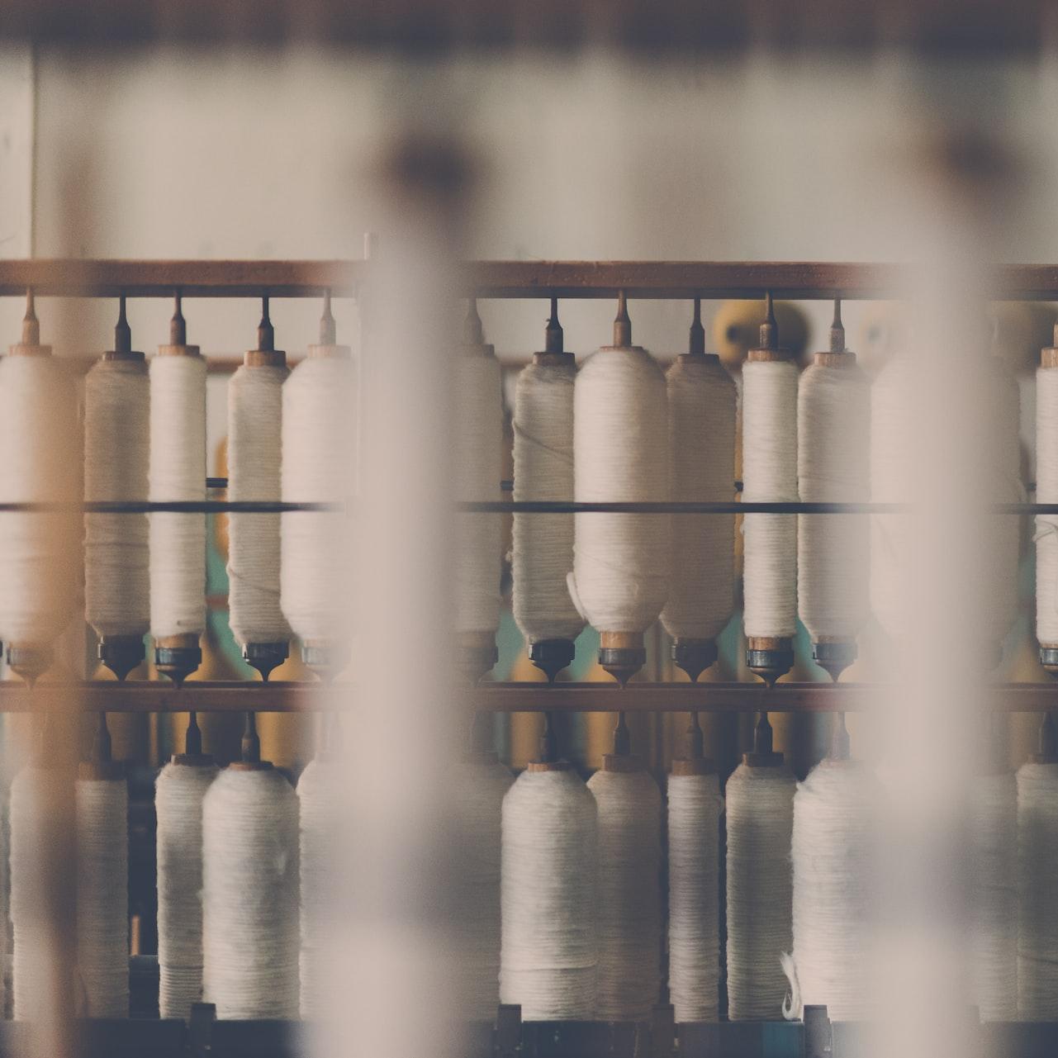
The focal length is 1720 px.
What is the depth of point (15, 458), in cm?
148.9
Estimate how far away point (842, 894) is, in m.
1.516
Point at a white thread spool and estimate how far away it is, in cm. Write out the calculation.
Location: (770, 488)
Edges: (770, 297), (770, 678)
Size in pixels = 678 - 297 = 381 px
Physical size ≈ 34.0 cm
Distance from the camera = focal length · physical size / size in pixels = 1720 · 34.0 / 381 = 153.5 cm
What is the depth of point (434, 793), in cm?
141.4
